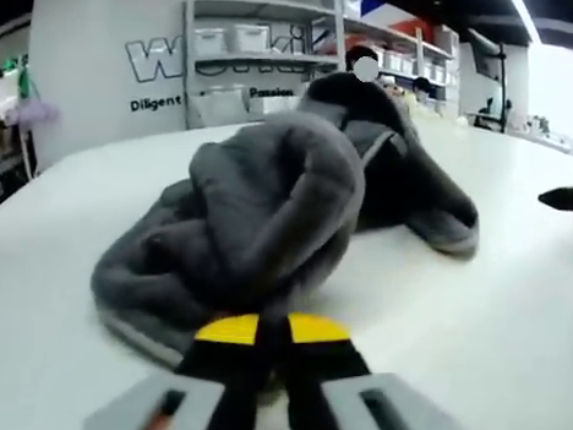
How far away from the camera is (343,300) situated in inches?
5.81

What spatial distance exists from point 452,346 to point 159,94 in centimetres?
272.1

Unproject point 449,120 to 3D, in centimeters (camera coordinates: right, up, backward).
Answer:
(100.7, 55.6, -126.9)

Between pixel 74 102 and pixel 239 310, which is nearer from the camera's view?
pixel 239 310

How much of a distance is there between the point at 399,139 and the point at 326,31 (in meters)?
3.306

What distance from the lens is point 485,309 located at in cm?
11.9

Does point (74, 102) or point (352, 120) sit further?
point (74, 102)

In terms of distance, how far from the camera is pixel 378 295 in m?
0.148

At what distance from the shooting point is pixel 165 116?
224.6 cm

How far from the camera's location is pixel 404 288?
0.151 meters

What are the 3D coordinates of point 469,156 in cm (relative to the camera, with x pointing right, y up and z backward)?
(43.7, 13.1, -48.8)

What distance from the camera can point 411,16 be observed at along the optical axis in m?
3.130

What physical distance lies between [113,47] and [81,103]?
0.622 metres

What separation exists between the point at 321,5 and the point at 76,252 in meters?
3.605

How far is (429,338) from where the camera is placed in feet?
0.367

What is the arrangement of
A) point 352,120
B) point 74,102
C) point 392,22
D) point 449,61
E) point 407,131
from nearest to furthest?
point 407,131 → point 352,120 → point 74,102 → point 392,22 → point 449,61

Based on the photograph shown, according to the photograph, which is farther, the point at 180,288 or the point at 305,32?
the point at 305,32

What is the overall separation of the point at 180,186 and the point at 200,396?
0.212 metres

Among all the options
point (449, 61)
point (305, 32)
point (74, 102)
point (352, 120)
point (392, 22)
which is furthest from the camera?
point (449, 61)

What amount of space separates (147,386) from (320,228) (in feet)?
0.305

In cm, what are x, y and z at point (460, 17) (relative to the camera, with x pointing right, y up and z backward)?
(340.4, 367.9, -294.9)

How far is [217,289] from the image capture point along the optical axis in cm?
11.8

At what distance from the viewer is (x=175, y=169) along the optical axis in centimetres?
41.9
